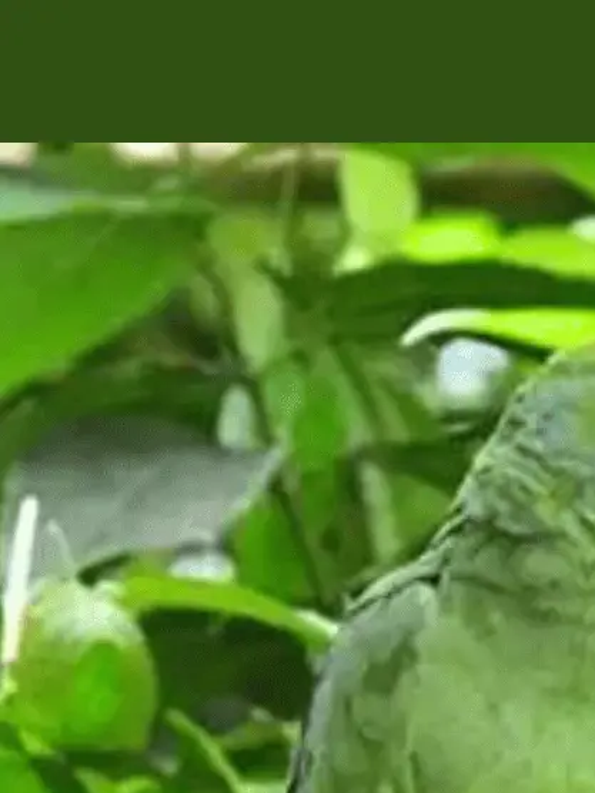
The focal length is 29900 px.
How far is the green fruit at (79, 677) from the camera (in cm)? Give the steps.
Opposite edges: (76, 581), (76, 752)
True size ≈ 4.8 cm
Apparent size = 752 - 581 = 171 px
Distance from the camera = focal length * true size / apparent size = 29900 * 4.8 / 171 = 839.3 cm
